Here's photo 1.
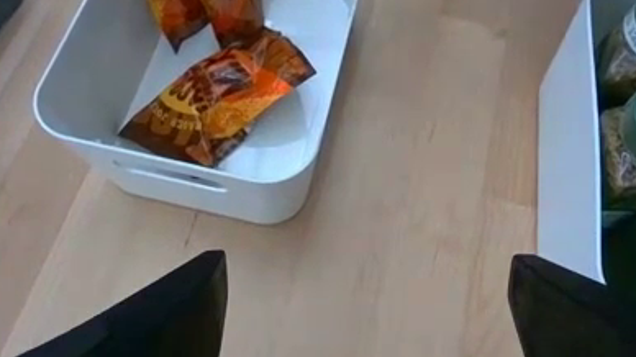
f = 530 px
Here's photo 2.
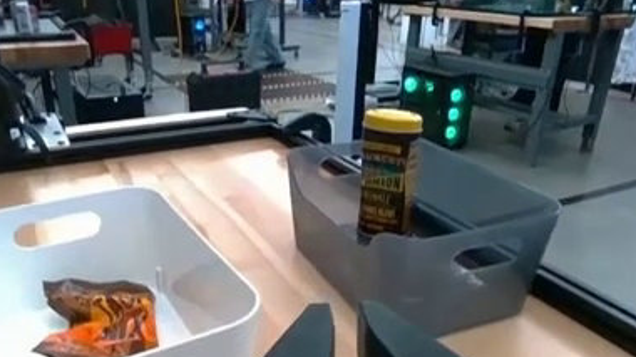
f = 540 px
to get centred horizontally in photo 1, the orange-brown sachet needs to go right.
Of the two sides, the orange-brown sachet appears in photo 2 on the left.
